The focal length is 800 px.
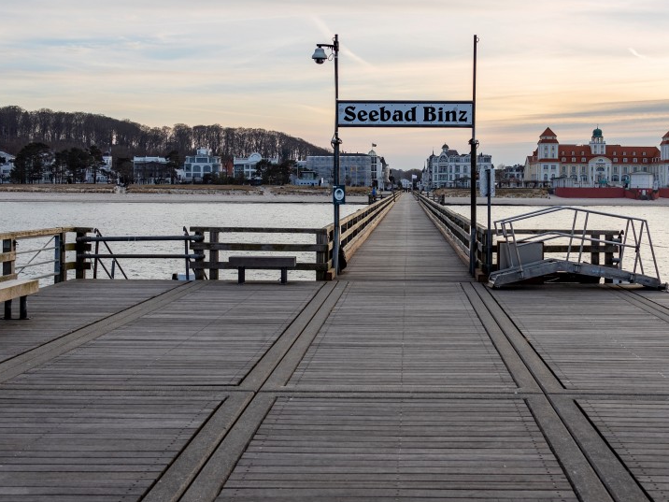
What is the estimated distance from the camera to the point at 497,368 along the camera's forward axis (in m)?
8.02

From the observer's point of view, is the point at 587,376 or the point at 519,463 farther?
the point at 587,376

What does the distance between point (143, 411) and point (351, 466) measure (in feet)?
7.08

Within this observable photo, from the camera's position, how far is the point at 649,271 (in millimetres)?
27887

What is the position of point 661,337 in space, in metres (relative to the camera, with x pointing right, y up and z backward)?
(3.97, -1.06, -9.47)

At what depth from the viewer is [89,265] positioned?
15912 millimetres

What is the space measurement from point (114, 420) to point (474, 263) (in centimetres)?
1065

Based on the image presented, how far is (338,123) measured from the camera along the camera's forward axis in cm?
1566

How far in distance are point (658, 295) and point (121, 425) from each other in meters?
9.79

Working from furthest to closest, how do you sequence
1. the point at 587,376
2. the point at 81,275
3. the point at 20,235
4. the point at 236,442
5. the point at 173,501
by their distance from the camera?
1. the point at 81,275
2. the point at 20,235
3. the point at 587,376
4. the point at 236,442
5. the point at 173,501

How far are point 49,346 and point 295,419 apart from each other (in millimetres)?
4086

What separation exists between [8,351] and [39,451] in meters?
3.61

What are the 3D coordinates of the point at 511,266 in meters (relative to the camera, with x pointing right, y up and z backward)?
(3.27, -0.30, -14.57)

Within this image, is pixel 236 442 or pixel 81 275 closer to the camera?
pixel 236 442

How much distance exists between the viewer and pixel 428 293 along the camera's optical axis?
45.3ft

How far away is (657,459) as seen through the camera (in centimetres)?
536

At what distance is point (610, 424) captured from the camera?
20.2ft

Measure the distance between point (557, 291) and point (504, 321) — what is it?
342 cm

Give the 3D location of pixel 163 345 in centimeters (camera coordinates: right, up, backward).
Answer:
(-192, -106, -942)

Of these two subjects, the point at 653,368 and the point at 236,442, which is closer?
the point at 236,442

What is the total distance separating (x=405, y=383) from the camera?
7.49 meters

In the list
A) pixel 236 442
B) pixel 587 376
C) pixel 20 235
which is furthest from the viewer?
pixel 20 235

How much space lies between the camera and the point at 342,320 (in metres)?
11.0
